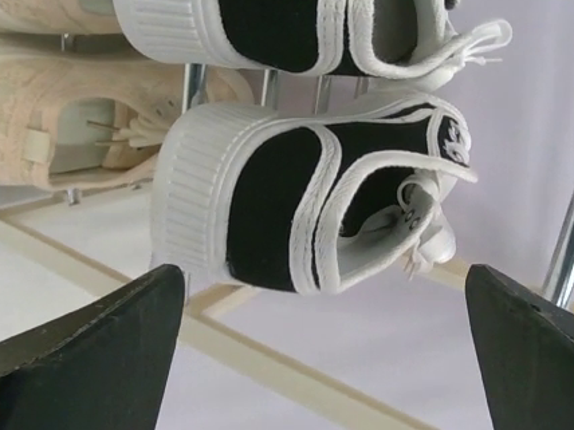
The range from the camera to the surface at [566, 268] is 16.5 centimeters.
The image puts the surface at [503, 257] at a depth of 35.5 centimeters.
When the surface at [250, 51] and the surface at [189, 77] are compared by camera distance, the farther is the surface at [189, 77].
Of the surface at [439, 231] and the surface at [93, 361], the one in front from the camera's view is the surface at [93, 361].
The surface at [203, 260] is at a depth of 20.5 centimeters.
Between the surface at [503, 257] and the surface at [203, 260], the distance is 23.7 centimeters.
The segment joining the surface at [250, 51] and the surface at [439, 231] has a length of 13.7 centimeters.
